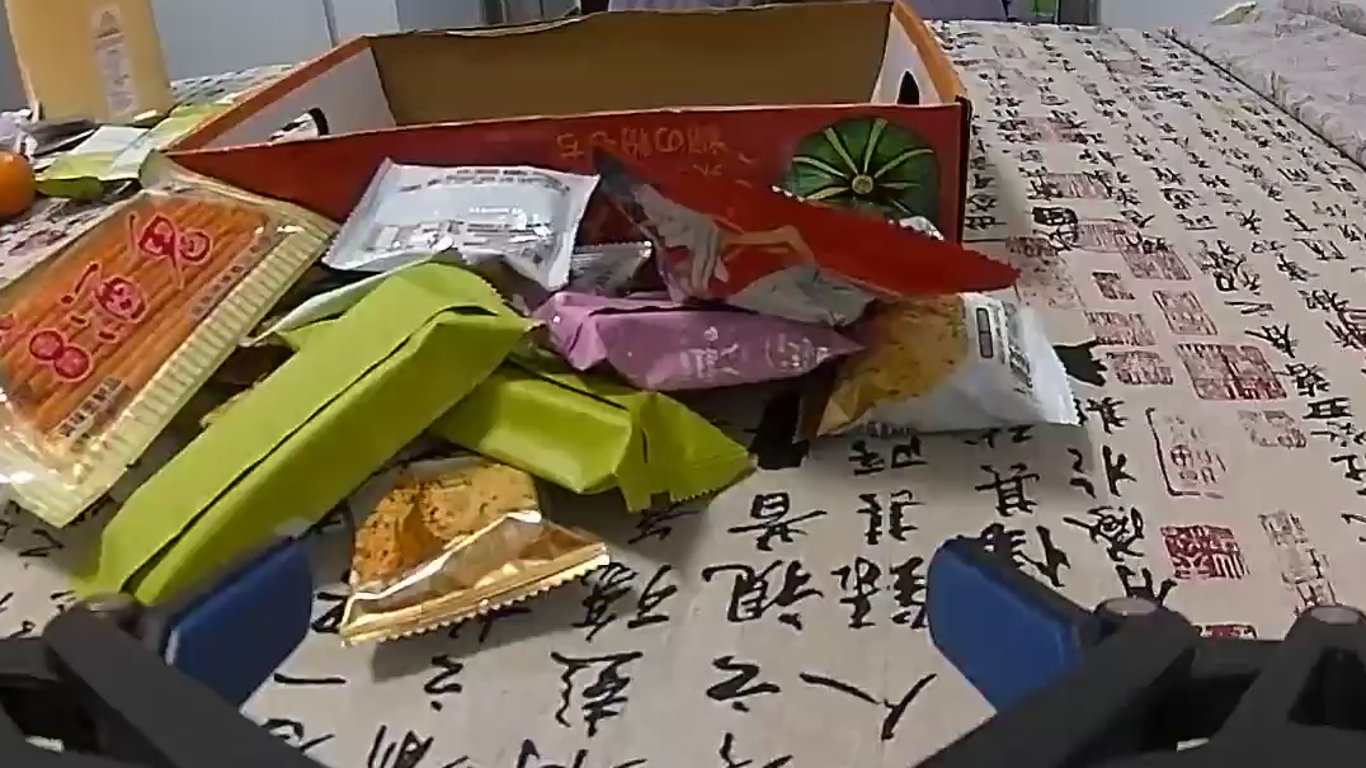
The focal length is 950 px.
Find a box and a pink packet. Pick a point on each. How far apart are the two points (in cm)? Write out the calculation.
Box: at (573, 85), depth ≈ 55.6 cm
Pink packet: at (658, 344), depth ≈ 24.8 cm
Offset across the image ≈ 15.4 cm
Depth offset = 55.6 − 24.8 = 30.8 cm
Distance = √(offset across the image² + depth offset²) = √(15.4² + 30.8²) = 34.4 cm
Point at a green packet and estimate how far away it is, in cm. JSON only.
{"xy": [368, 378], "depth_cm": 23.3}
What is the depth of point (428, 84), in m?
0.570
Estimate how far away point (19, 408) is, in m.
0.254
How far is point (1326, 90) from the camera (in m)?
0.517
